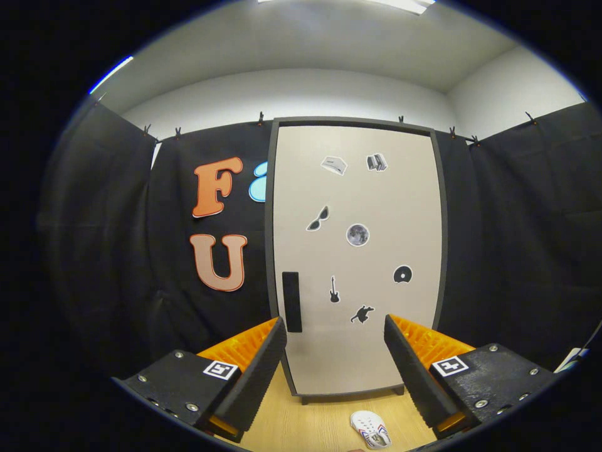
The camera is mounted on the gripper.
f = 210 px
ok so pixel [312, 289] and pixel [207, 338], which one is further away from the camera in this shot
Pixel [207, 338].
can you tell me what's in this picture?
a robot gripper with orange and black fingers faces a pale cabinet door covered in stickers, with black curtains and big letters around it and a white shoe on the wooden floor.
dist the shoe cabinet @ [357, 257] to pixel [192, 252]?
868 millimetres.
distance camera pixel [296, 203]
360 millimetres.
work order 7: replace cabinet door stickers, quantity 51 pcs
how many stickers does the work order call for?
it calls for 51 pcs.
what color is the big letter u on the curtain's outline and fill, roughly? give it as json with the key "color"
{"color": "orange"}
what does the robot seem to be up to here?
maybe putting a shoe away in a cabinet
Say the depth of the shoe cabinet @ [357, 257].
341 millimetres.
